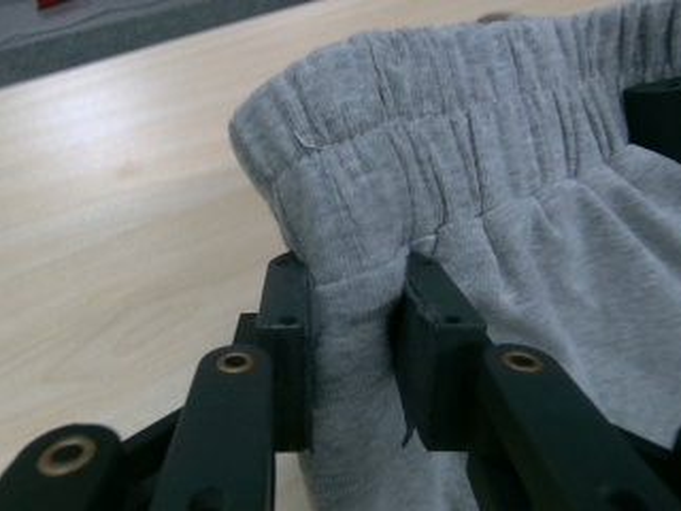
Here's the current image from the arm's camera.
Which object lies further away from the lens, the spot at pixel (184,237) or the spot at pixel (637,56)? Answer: The spot at pixel (184,237) is further.
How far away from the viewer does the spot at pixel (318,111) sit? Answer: The spot at pixel (318,111) sits about 84 mm away.
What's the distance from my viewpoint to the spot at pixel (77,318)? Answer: Its depth is about 179 mm.
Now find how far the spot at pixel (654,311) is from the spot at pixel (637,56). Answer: Around 70 mm.
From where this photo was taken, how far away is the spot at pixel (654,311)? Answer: Maybe 126 mm.
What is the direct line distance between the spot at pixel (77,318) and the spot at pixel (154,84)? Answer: 142 mm
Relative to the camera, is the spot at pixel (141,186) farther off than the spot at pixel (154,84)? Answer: no
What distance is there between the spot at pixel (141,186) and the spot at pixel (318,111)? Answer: Close to 161 mm.
